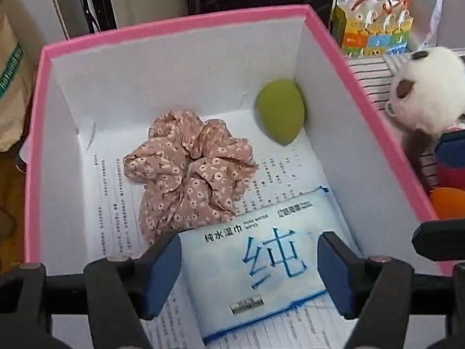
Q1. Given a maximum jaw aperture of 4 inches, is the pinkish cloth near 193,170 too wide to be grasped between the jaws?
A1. No.

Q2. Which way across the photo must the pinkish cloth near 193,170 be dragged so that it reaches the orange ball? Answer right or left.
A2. Right.

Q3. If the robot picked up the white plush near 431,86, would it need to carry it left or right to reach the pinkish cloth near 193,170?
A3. Left.

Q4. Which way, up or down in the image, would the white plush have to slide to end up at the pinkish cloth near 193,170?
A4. Down.

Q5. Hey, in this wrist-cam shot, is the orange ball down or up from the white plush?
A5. Down.

